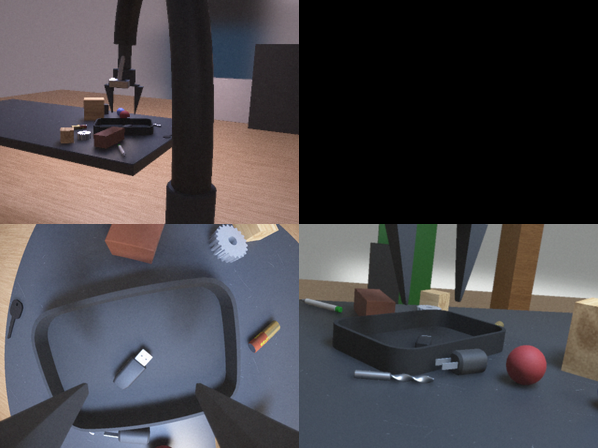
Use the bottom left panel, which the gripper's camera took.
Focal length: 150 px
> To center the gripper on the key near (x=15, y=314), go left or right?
The answer is left.
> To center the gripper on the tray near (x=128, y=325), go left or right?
The answer is left.
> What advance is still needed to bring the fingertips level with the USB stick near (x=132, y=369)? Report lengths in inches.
The USB stick near (x=132, y=369) is 1.6 in ahead.
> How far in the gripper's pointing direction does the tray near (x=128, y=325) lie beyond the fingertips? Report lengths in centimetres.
5.1 cm.
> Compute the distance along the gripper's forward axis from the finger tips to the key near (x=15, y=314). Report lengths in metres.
About 0.047 m along the axis.
